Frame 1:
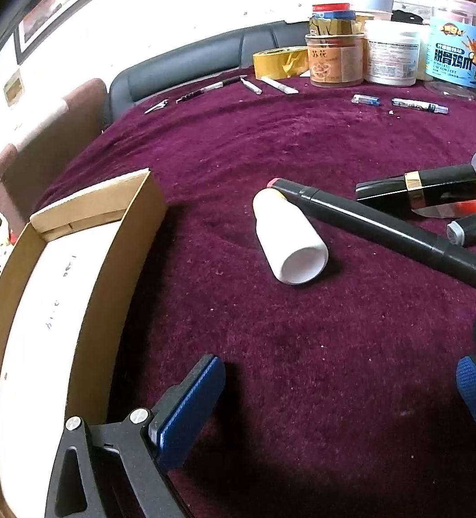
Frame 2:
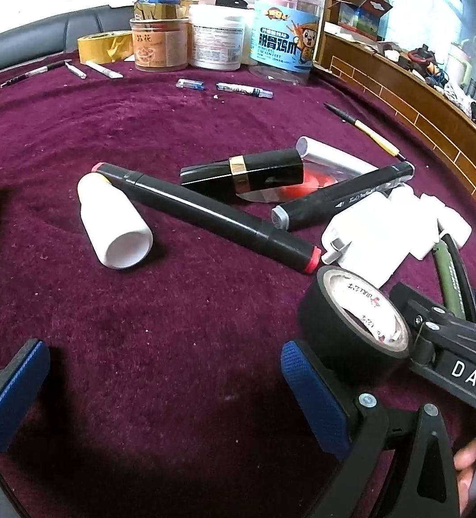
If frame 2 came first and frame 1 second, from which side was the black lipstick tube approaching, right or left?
Left.

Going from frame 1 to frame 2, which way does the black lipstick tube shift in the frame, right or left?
Left.

